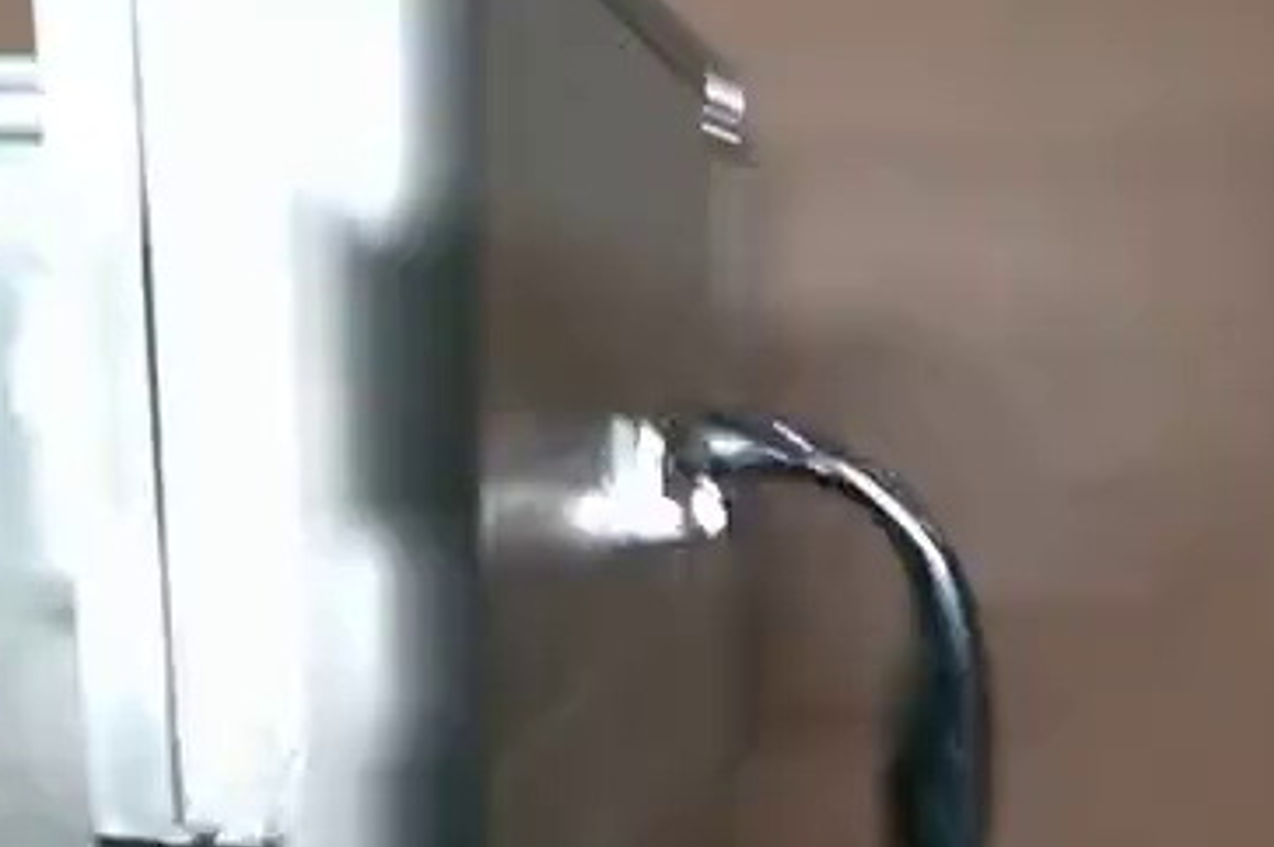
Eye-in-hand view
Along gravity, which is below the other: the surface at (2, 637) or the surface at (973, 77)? The surface at (973, 77).
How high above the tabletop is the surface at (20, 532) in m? 0.092m.
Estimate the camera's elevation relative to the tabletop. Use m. 0.411m.
